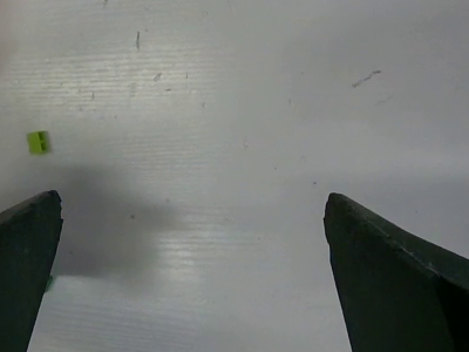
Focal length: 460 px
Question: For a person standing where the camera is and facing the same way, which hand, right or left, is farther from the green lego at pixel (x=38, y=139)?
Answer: right

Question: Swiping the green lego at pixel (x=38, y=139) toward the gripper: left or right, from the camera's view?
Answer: right

